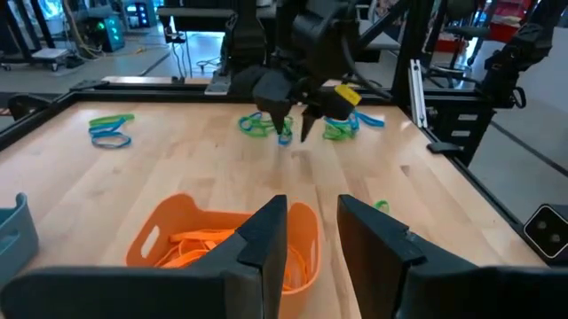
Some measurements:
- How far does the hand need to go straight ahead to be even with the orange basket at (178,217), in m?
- around 0.158m
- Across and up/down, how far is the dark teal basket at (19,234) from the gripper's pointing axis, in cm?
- 25.8cm left / 9.7cm down
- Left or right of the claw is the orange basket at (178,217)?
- left
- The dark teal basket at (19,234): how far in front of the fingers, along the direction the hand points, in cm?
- around 12.7cm
